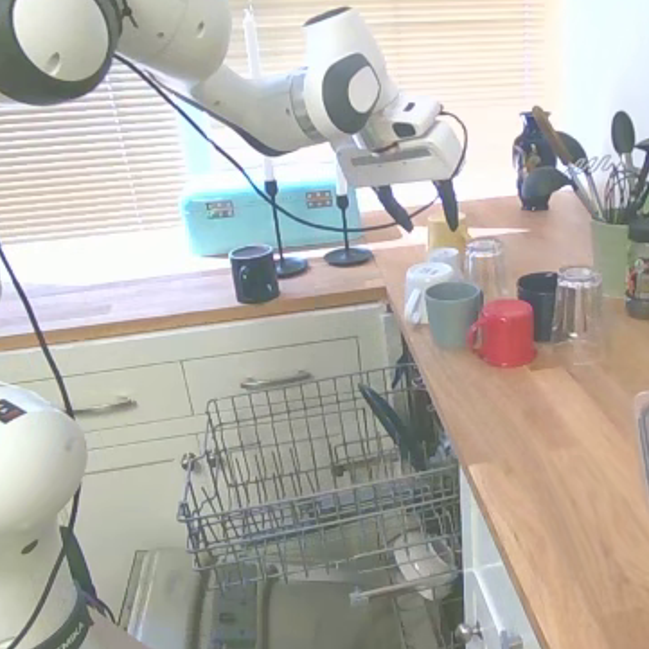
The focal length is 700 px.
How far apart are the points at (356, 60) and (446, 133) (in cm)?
16.0
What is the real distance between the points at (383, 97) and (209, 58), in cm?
29.6
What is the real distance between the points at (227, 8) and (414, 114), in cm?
31.3
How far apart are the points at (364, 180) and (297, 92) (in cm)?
23.2
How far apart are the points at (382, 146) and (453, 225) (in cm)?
16.4
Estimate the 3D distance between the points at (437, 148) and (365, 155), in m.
0.130
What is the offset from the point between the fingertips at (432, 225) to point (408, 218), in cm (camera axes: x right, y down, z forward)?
-3.7, -1.3, 1.6
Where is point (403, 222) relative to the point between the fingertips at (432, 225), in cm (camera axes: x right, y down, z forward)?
-4.5, -0.6, 0.5
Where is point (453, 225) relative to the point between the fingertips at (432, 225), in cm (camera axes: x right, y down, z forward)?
3.2, 0.4, -3.7
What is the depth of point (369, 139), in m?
0.959
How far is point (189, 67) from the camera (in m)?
0.680
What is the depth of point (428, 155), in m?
0.970
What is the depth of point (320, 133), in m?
0.865
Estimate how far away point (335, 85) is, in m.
0.830
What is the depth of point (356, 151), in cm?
102.3
